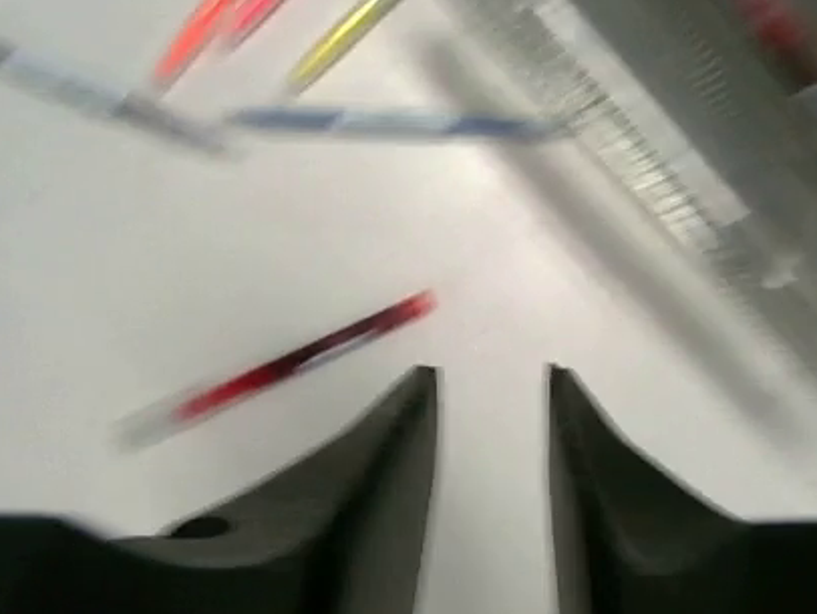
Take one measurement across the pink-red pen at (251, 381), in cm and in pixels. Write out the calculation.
Actual span ~ 14.5 cm
Opposite edges: (123, 437), (434, 303)
Span in the image = sqrt((434 - 123)**2 + (437 - 303)**2) = 339 px
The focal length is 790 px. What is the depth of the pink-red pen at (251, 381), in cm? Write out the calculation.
Distance = focal length * actual span / span in the image = 790 * 14.5 / 339 = 33.8 cm
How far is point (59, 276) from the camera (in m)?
0.33
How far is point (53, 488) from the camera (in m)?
0.33
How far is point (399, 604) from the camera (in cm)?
10.6
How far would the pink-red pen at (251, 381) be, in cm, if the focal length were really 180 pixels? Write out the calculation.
Distance = focal length * actual span / span in the image = 180 * 14.5 / 339 = 7.7 cm
